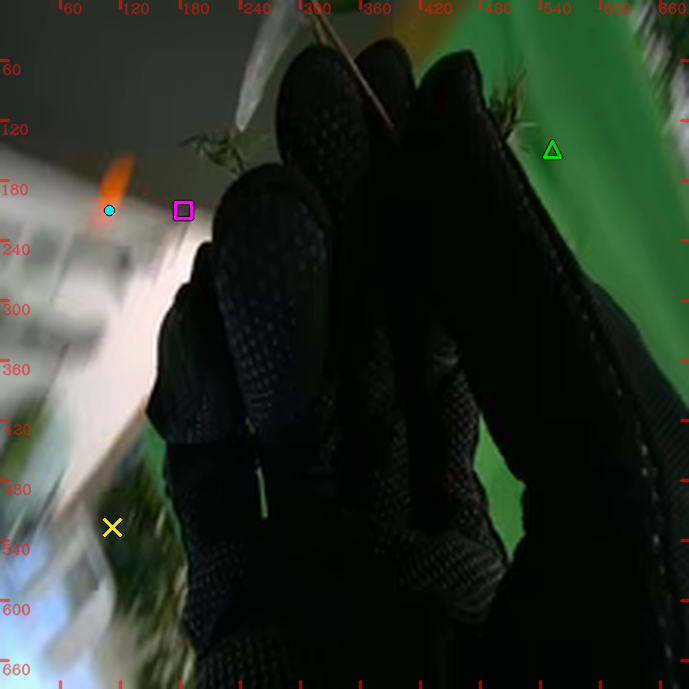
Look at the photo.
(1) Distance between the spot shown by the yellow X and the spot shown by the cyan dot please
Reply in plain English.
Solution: Straight-line distance, the spot shown by the yellow X to the spot shown by the cyan dot: 300.7cm.
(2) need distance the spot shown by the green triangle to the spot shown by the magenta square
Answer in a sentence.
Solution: The spot shown by the green triangle and the spot shown by the magenta square are 129.9cm apart.
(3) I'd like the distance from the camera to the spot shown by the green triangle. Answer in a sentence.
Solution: In camera coordinates, the spot shown by the green triangle has a depth of 119.8cm.
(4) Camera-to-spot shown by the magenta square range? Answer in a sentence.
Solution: From the viewpoint of this photo, the spot shown by the magenta square is 25.2cm away.
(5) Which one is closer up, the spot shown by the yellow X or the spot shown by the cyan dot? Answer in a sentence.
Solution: Between the spot shown by the yellow X and the spot shown by the cyan dot, the lens is nearest to the spot shown by the cyan dot.
